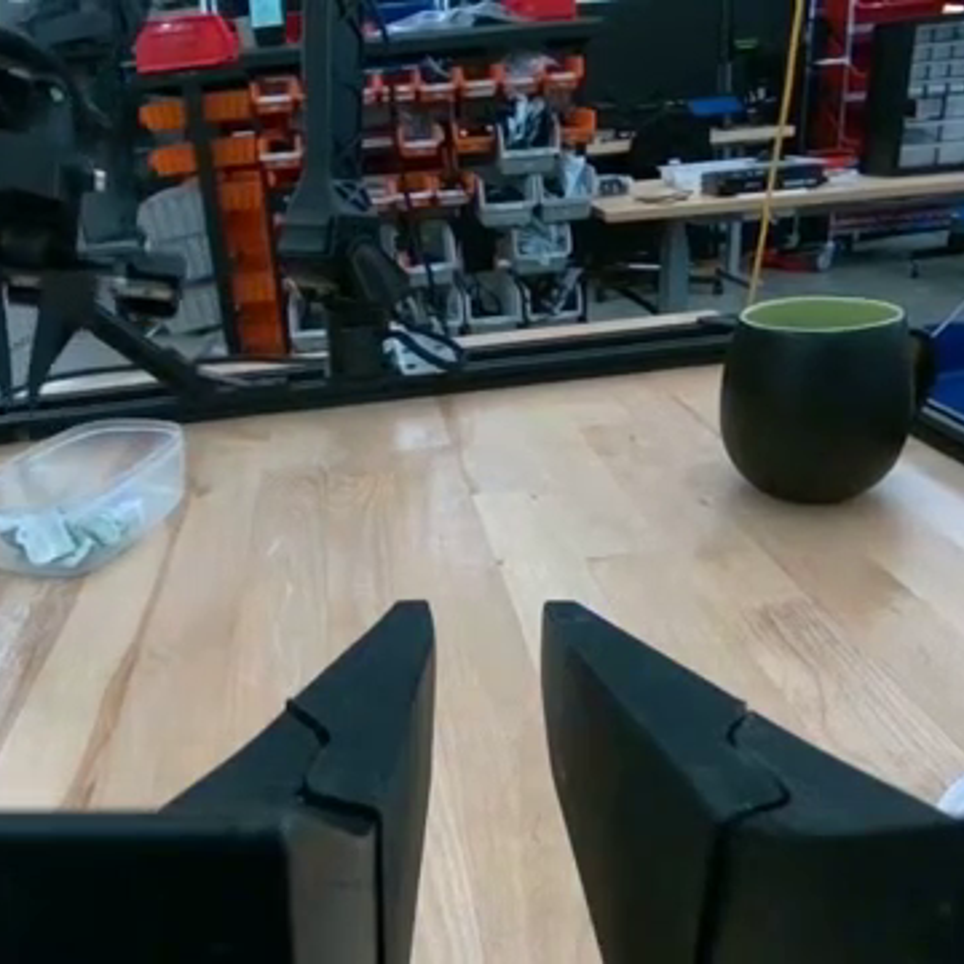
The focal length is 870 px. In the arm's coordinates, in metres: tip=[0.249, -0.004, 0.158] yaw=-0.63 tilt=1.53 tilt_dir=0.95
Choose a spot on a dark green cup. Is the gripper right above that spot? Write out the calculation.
Dark green cup: pixel (820, 400)
Where the gripper would land: below the picture
Offset right in the picture ≈ 0.204 m
Offset up in the picture ≈ 0.350 m
Picture right, in the arm's axes = (cos(yaw), sin(yaw)) = (cos(-0.63), sin(-0.63)) = (0.808, -0.589)
Picture up, in the arm's axes = (-sin(yaw), cos(yaw)) = (0.589, 0.808)
Move = offset right * picture right + offset up * picture up = 0.204 * (0.808, -0.589) + 0.350 * (0.589, 0.808) = (0.371, 0.163) m
New position = tip + move = (0.249, -0.004) + (0.371, 0.163) = (0.620, 0.159) m
Distance to move = sqrt(0.371^2 + 0.163^2) = 0.405 m
Lined up (within 0.02 m)? 0.405 >= 0.02, so no
